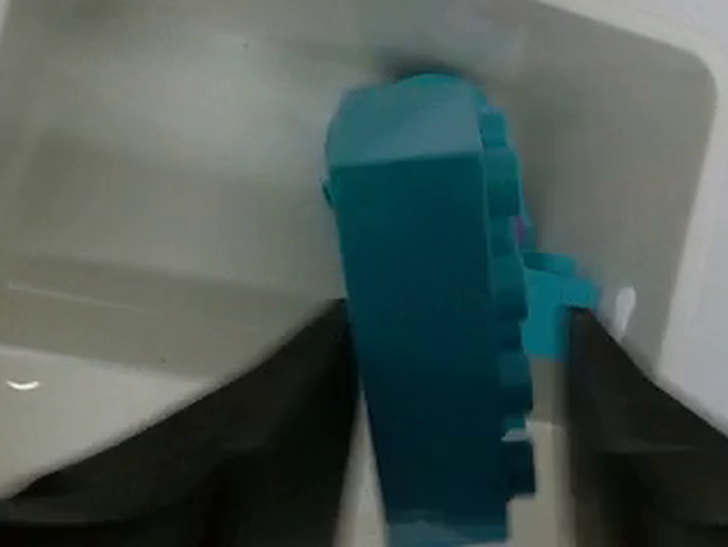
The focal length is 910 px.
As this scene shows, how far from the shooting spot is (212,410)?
0.329ft

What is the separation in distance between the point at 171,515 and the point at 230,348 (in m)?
0.182

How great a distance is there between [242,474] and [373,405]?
4.0 cm

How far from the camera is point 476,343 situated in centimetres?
11.8

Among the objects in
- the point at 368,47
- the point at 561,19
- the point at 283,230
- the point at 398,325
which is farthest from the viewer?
the point at 283,230

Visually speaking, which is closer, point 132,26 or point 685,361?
point 132,26

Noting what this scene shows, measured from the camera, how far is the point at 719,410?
301 mm

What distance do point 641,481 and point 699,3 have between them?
24.1cm

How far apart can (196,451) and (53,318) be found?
0.160m

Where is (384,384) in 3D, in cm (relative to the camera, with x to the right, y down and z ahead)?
(0.3, 1.5, 12.2)

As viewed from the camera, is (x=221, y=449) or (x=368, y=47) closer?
(x=221, y=449)

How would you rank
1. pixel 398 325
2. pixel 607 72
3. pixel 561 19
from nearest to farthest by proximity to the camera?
pixel 398 325
pixel 561 19
pixel 607 72

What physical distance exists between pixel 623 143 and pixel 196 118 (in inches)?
4.30

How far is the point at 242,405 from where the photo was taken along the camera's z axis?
10.1cm

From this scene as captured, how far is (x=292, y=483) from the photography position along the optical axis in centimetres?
10.3

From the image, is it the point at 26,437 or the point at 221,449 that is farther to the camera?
the point at 26,437

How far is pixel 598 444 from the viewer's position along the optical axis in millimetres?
86

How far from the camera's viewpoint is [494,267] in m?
0.115

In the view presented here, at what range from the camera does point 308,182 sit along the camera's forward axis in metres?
0.249

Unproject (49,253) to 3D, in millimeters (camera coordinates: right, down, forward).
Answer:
(-77, -5, 234)

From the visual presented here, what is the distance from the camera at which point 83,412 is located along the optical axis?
9.55 inches

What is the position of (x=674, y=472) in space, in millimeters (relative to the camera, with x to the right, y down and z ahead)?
(27, 17, 77)

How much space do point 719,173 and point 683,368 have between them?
5.17 inches
